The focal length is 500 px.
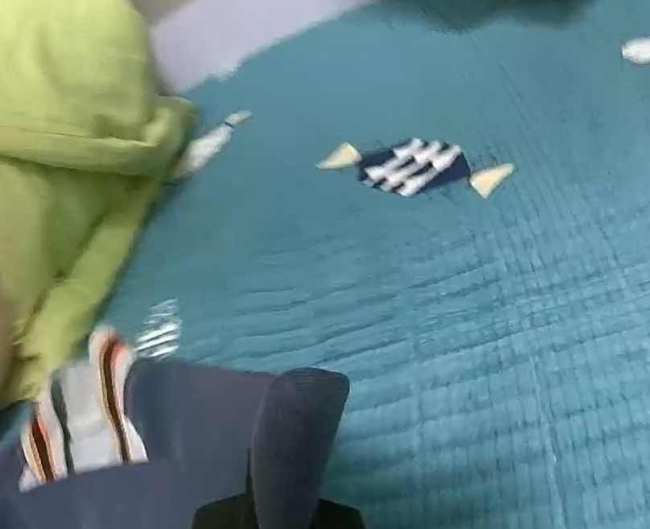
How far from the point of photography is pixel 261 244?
17.30 inches

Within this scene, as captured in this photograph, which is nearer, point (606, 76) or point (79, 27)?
point (606, 76)

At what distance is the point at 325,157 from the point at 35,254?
31.2 cm

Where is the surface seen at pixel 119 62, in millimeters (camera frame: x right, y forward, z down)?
(-224, 498, -239)

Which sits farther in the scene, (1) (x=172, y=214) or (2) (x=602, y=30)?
(1) (x=172, y=214)

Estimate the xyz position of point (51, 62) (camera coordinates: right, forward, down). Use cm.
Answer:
(-28.2, 44.3, -22.9)

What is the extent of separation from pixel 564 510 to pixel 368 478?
10.9 centimetres

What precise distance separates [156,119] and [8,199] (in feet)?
0.664

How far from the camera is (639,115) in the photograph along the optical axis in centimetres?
32.9

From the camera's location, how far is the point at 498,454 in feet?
0.749

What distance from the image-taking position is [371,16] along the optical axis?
2.310 ft

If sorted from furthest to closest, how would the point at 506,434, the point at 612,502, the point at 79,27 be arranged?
the point at 79,27, the point at 506,434, the point at 612,502

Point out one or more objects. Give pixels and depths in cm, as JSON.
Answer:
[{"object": "teal bed", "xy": [553, 299], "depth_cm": 27.1}]

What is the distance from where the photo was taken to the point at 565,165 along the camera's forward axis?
334 millimetres

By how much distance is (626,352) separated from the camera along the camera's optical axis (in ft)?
0.750

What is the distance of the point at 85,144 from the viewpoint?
46.8cm

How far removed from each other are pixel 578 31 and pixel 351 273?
37.5 cm

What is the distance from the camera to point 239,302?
0.401 meters
